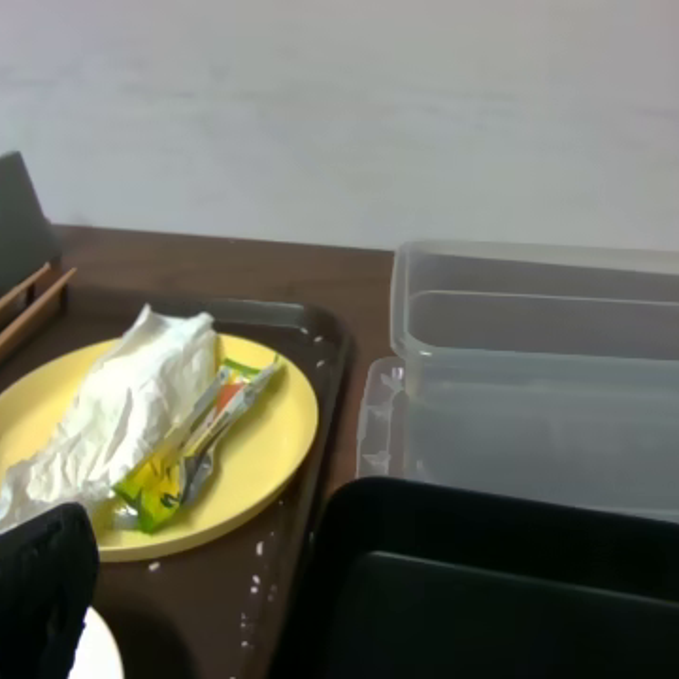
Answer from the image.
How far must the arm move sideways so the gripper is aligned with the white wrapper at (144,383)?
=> left by 141 mm
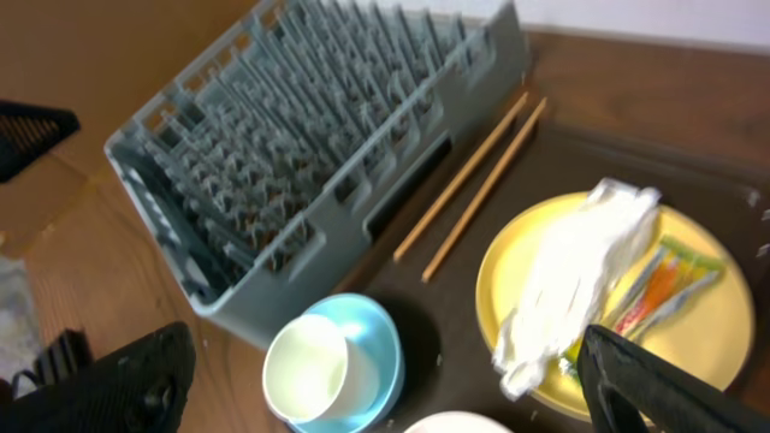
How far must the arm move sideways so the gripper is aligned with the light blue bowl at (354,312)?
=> left by 27 mm
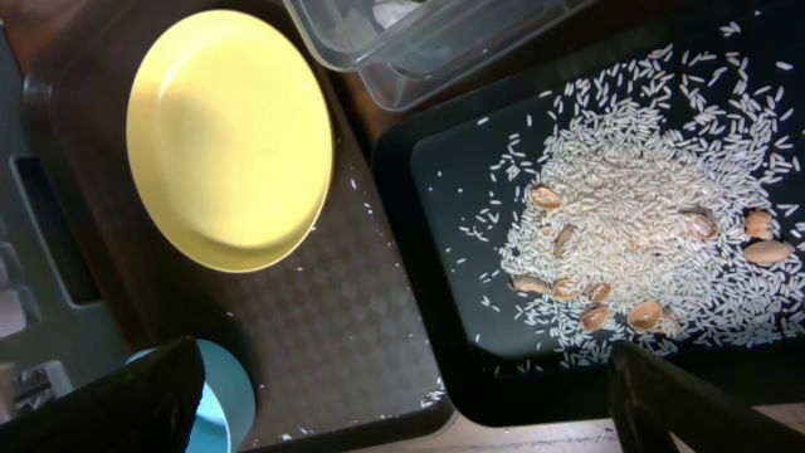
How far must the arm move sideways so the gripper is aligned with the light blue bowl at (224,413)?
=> left by 131 mm
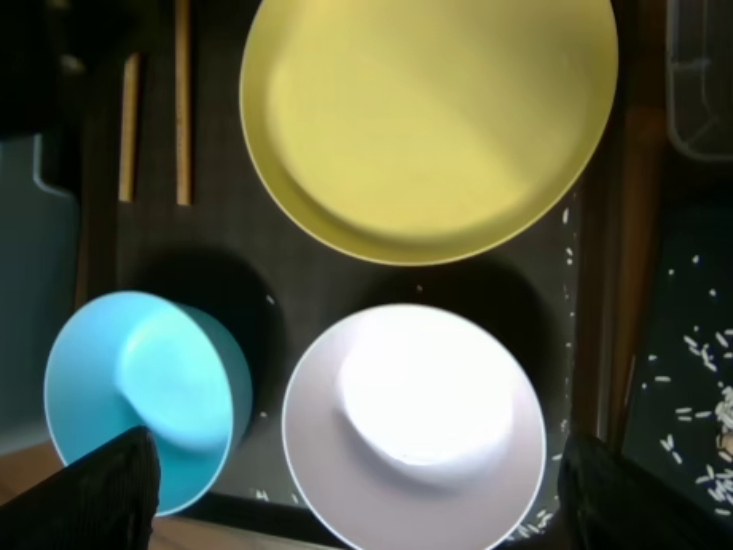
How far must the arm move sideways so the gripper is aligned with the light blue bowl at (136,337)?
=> left by 133 mm
